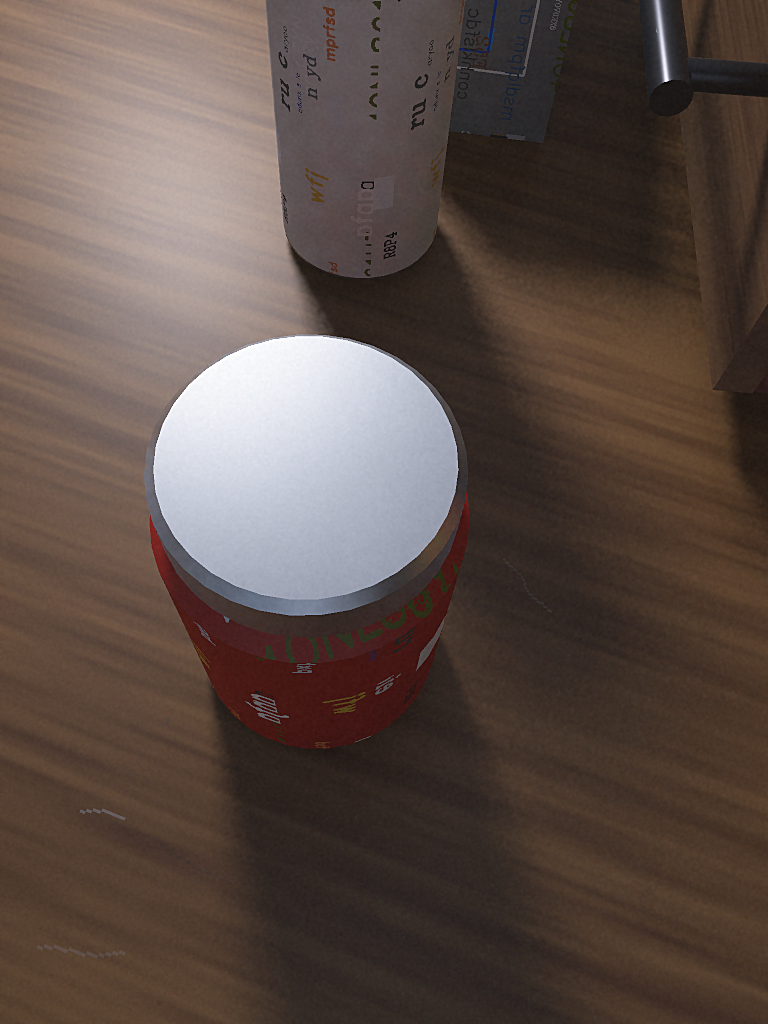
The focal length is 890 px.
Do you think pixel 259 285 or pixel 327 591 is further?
pixel 259 285

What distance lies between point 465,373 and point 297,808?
0.468 ft

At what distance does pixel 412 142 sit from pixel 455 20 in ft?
0.11

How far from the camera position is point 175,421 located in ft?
0.52

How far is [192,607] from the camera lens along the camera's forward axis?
0.537 feet

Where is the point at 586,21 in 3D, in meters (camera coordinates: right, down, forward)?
(0.084, -0.203, 0.370)

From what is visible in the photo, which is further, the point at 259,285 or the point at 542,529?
the point at 259,285

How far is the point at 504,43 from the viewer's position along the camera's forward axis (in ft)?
0.99

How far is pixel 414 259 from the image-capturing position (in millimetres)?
299

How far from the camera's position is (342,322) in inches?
11.57

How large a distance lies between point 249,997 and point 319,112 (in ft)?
0.73

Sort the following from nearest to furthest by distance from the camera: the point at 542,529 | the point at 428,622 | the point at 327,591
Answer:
1. the point at 327,591
2. the point at 428,622
3. the point at 542,529

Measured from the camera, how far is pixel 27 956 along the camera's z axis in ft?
0.68

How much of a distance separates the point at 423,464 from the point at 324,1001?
13.2 cm

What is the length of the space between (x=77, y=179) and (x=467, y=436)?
17.0cm

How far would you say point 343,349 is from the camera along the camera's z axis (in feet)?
0.55

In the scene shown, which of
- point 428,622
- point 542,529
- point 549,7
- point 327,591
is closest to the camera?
point 327,591

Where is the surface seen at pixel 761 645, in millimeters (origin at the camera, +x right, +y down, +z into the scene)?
(105, 37, 249)

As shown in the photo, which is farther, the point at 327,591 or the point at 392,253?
the point at 392,253

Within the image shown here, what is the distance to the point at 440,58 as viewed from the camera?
0.23m

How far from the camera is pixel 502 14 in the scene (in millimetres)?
293

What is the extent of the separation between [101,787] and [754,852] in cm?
16.5

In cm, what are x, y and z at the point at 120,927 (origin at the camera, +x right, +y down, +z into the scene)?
(-6.2, 9.8, 21.0)
